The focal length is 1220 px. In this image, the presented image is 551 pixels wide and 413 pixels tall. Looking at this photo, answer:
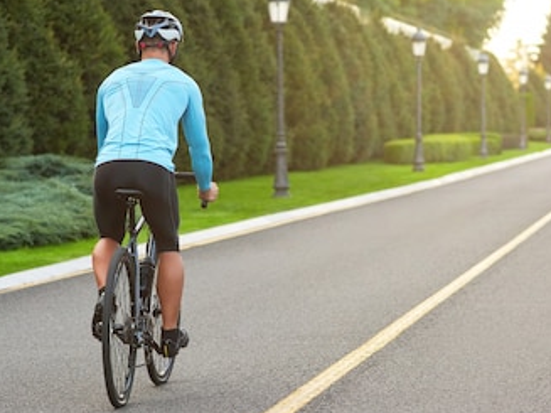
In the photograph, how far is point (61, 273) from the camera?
12279mm

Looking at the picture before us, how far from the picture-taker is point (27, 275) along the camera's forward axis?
1211 cm

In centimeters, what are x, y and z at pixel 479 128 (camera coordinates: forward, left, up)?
(6451, -1083, 413)

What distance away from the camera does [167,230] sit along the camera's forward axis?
629cm

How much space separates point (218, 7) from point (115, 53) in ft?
22.0

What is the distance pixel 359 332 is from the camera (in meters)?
8.50

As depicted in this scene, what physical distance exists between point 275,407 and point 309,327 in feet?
8.41

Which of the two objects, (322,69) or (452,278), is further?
(322,69)

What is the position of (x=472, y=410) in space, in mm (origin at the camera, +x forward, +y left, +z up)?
(6072, -984, -1020)

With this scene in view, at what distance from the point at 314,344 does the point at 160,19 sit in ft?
8.72

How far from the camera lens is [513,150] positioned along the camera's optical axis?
5836 cm

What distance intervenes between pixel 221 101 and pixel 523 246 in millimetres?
16365

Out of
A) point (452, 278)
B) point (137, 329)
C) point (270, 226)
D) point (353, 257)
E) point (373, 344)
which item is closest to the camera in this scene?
point (137, 329)

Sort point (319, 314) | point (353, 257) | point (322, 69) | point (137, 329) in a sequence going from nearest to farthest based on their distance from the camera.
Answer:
1. point (137, 329)
2. point (319, 314)
3. point (353, 257)
4. point (322, 69)

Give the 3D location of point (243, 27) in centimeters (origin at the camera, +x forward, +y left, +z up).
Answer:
(3170, 82, 461)

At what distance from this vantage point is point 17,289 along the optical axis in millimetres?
11317

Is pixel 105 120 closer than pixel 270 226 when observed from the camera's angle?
Yes

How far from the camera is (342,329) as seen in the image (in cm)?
867

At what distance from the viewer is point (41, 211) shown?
15.4 m

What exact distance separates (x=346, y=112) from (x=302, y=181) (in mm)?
9883

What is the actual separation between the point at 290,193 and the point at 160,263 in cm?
1922

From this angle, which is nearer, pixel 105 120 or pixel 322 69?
pixel 105 120

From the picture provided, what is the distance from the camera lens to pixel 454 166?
39.1 m
